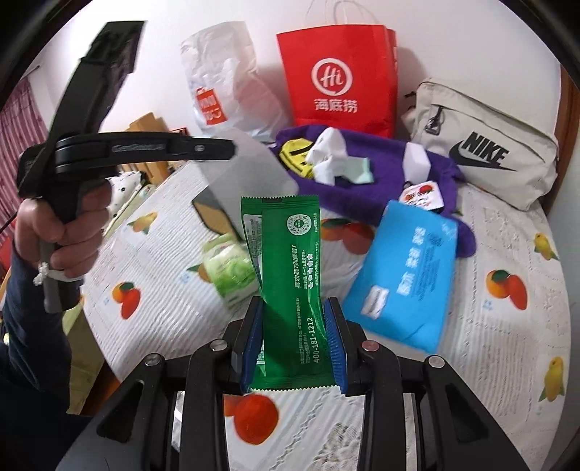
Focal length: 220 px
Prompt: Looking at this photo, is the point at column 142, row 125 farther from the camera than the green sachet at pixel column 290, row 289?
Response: Yes.

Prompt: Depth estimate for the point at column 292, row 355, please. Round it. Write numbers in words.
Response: Eleven centimetres.

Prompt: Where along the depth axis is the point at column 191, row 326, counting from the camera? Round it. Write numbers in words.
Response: Twenty-three centimetres.

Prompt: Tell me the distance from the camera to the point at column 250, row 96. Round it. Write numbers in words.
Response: Forty-one centimetres.

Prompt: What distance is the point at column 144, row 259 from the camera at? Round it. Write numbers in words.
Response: Thirty-one centimetres.

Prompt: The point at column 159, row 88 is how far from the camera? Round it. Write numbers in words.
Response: Sixty-three centimetres.

